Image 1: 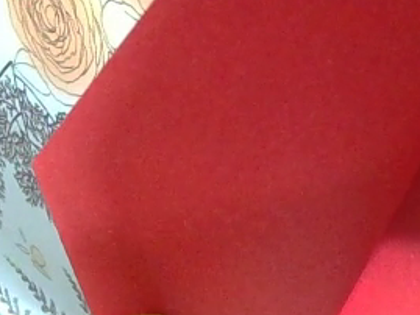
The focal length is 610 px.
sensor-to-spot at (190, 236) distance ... 95 mm
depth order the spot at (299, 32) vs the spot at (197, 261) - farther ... the spot at (197, 261)
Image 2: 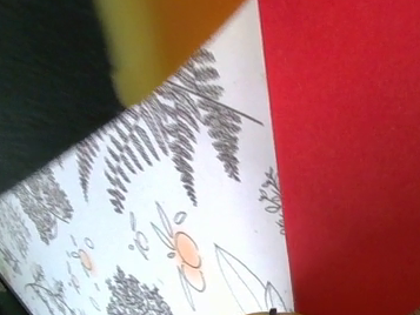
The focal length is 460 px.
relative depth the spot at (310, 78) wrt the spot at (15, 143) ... 25 mm
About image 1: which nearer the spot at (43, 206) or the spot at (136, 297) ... the spot at (136, 297)
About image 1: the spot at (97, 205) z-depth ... 95 mm
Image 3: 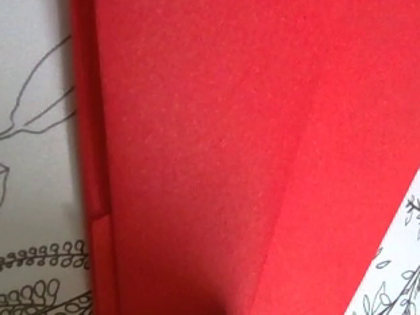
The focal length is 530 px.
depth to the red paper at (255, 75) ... 85 mm
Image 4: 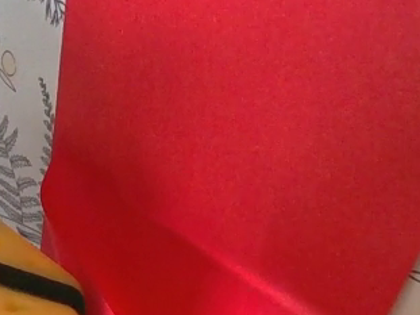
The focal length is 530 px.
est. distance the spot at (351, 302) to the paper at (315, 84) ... 39 mm
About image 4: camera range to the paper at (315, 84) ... 95 mm
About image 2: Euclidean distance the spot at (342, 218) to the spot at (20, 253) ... 240 mm
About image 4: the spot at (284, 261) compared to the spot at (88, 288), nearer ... the spot at (284, 261)
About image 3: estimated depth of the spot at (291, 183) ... 96 mm
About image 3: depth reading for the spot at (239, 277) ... 91 mm
